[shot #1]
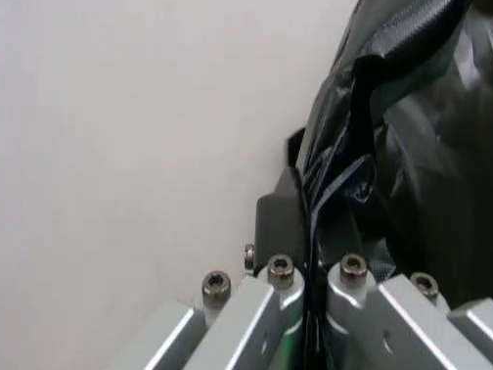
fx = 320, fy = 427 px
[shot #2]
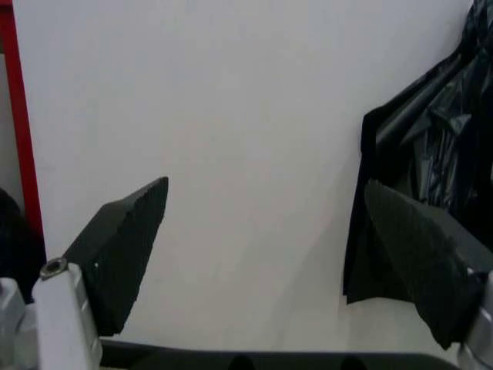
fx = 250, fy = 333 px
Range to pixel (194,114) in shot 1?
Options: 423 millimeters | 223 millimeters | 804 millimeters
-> 423 millimeters
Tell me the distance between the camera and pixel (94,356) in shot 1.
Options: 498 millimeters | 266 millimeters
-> 498 millimeters
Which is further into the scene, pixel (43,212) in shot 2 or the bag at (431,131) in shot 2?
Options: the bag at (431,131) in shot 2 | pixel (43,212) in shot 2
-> pixel (43,212) in shot 2
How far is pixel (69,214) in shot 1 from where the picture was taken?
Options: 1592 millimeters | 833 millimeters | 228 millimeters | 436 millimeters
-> 436 millimeters
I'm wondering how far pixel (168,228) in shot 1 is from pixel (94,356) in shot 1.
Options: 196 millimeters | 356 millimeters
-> 196 millimeters
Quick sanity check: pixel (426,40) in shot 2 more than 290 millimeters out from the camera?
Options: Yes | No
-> Yes
